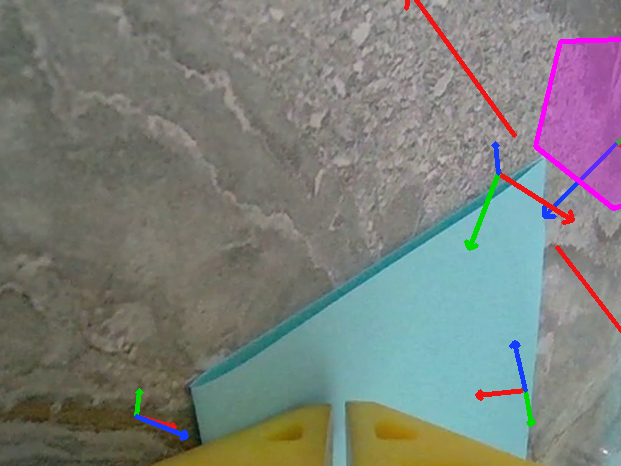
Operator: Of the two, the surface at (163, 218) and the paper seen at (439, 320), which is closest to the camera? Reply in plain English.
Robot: Comparing how far the surface at (163, 218) and the paper seen at (439, 320) are from the camera, the nearer is the surface at (163, 218).
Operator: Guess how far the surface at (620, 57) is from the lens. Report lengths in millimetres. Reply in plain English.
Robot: In this image, the depth of the surface at (620, 57) is roughly 151 mm.
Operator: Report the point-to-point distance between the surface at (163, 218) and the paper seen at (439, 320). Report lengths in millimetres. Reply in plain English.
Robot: The estimated distance from the paper seen at (439, 320) to the surface at (163, 218) is 68 mm.
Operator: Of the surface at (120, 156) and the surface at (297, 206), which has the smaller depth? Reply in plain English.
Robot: Measured from the camera, the closer of the surface at (120, 156) and the surface at (297, 206) is the surface at (120, 156).
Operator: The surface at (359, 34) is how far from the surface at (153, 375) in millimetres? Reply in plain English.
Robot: A string stretched from the surface at (153, 375) to the surface at (359, 34) would measure 51 mm.
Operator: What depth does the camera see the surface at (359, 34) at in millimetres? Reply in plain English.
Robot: Looking through the camera, the surface at (359, 34) is about 79 mm away.
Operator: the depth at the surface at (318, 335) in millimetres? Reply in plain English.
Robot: Relative to the camera, the surface at (318, 335) sits at a depth of 89 mm.
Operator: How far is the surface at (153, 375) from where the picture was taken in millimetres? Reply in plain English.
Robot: The surface at (153, 375) is at a depth of 70 mm.
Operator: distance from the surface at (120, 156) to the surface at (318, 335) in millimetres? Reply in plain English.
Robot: The 3D distance between the surface at (120, 156) and the surface at (318, 335) comes to 43 mm.
